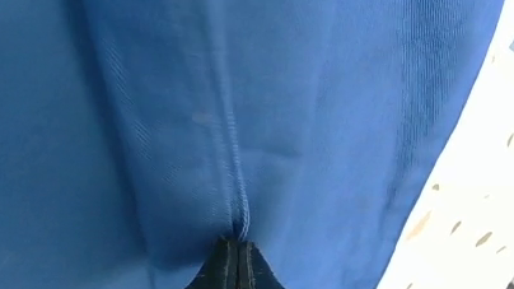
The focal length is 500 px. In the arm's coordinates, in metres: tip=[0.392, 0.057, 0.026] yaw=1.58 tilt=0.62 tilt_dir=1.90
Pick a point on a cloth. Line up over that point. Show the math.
Cloth: at (80, 71)
Where the gripper would land: (213, 227)
Gap right in the image: about -0.031 m
Gap up in the image: about 0.063 m
Image right, in the arm's axes = (cos(yaw), sin(yaw)) = (cos(1.58), sin(1.58)) = (-0.009, 1.000)
Image up, in the arm's axes = (-sin(yaw), cos(yaw)) = (-1.000, -0.009)
Move = gap right * image right + gap up * image up = -0.031 * (-0.009, 1.000) + 0.063 * (-1.000, -0.009) = (-0.063, -0.032) m
New position = tip + move = (0.392, 0.057) + (-0.063, -0.032) = (0.329, 0.025) m
Distance to move = sqrt((-0.063)^2 + (-0.032)^2) = 0.071 m
Lined up already (within 0.02 m)? 0.071 >= 0.02, so no
